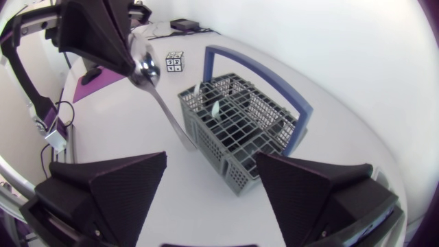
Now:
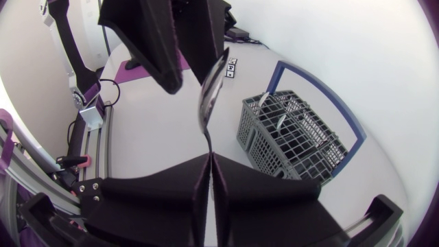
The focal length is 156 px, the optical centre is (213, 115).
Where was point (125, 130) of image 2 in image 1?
[87, 145]
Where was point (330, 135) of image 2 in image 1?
[280, 111]
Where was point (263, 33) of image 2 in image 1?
[213, 20]
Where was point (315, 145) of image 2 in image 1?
[261, 126]
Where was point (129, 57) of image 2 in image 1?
[85, 72]
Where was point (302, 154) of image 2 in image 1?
[244, 138]
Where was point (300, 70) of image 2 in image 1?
[225, 51]
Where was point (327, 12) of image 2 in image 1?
out of view
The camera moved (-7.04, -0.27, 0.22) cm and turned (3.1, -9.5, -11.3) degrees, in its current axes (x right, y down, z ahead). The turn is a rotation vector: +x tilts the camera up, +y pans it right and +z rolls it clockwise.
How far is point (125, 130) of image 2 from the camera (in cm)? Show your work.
In image 1: (87, 145)
Lens distortion: too large to triangulate
Depth by eye ≈ 39.2 cm
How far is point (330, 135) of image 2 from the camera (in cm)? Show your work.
In image 1: (280, 111)
Lens distortion: too large to triangulate
Depth by eye ≈ 25.0 cm
